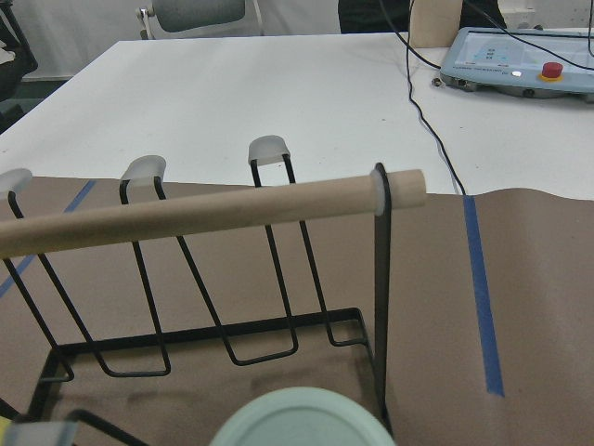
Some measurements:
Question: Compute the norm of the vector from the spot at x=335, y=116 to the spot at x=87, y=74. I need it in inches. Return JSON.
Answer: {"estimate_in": 24.4}

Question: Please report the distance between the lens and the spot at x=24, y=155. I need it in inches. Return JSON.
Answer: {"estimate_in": 29.3}

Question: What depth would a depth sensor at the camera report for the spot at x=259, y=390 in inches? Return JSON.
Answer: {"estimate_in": 11.2}

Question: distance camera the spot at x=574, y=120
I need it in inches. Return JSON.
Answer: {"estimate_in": 26.0}

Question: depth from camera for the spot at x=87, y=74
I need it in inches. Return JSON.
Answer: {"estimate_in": 38.9}

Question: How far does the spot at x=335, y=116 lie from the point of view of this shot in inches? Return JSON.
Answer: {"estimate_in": 29.2}

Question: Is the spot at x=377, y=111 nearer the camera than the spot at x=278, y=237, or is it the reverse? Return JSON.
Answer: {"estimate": "spot at x=278, y=237"}

